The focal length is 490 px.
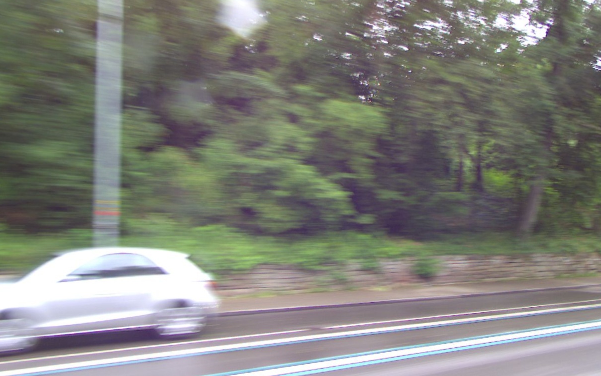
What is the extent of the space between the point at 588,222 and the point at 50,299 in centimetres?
2836

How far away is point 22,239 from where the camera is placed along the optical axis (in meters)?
10.5

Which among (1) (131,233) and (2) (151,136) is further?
(1) (131,233)

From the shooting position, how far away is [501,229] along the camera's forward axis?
856 inches

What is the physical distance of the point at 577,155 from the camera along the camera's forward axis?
20873 mm

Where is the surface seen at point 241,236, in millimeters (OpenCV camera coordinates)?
(-1689, 1330, 13765)

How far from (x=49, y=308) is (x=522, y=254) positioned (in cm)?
1707

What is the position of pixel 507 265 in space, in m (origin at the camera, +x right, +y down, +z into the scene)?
(7.62, 2.77, 18.26)

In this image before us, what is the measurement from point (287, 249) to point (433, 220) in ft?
20.6

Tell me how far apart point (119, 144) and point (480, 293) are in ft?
34.9

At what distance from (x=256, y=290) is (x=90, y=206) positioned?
14.8ft

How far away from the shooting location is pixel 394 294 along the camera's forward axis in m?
12.7

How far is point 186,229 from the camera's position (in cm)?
1312

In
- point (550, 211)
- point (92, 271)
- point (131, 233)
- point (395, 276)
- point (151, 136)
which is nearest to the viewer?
point (92, 271)

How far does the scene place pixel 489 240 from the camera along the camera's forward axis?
18.7 meters

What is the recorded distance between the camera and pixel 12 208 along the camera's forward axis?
12747mm

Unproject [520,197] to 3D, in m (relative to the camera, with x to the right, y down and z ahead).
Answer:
(10.69, 0.49, 24.33)

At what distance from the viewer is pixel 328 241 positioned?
48.8 ft

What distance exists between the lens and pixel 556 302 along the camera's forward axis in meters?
12.2

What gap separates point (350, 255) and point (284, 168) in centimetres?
319

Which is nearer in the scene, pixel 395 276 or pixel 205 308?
pixel 205 308

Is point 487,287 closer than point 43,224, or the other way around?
point 43,224

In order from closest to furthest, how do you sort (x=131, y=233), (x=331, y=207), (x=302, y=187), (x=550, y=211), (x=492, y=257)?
(x=131, y=233) < (x=302, y=187) < (x=331, y=207) < (x=492, y=257) < (x=550, y=211)
